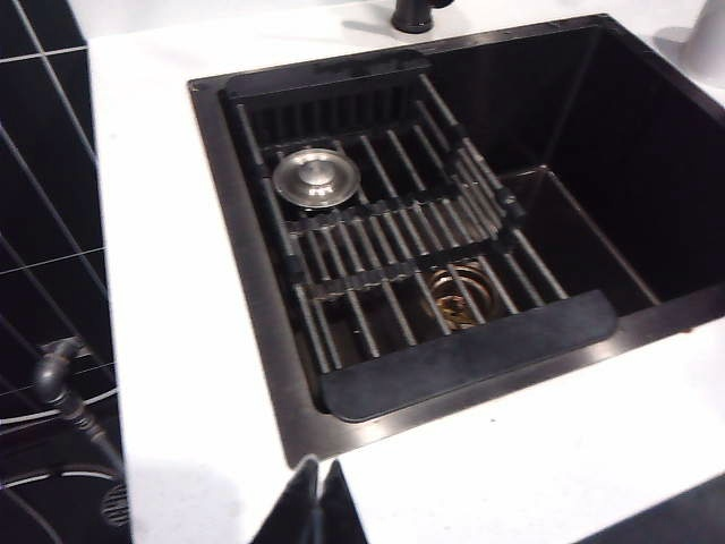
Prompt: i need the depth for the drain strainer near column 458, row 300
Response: About 49.5 cm

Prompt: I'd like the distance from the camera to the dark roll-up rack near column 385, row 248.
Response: About 48.1 cm

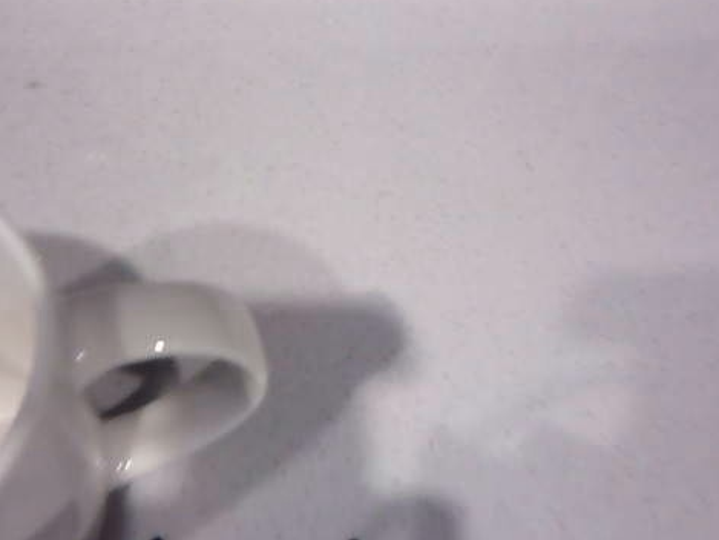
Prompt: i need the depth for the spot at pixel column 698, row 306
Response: About 25.1 cm

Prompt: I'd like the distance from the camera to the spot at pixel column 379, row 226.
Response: About 25.1 cm

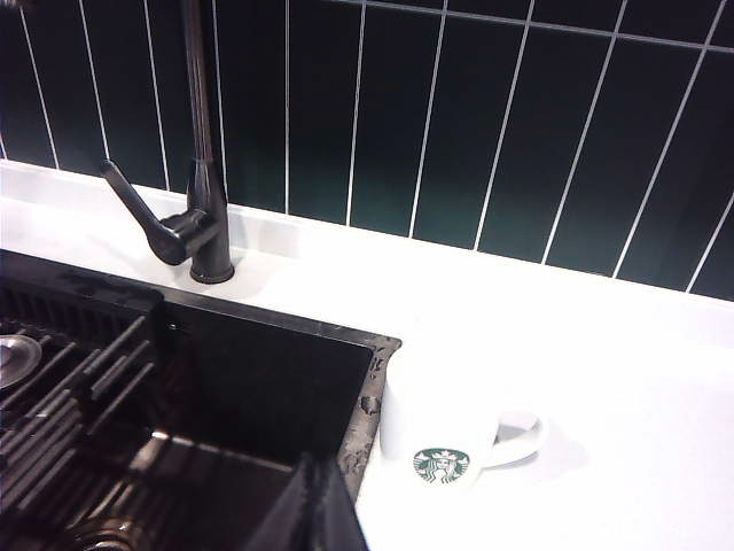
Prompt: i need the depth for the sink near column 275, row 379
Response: About 57.0 cm

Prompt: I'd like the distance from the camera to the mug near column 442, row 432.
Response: About 34.4 cm

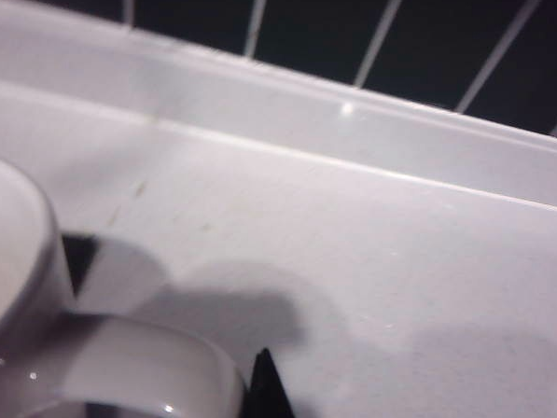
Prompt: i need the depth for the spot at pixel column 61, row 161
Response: About 26.1 cm

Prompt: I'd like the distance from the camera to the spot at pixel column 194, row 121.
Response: About 30.1 cm

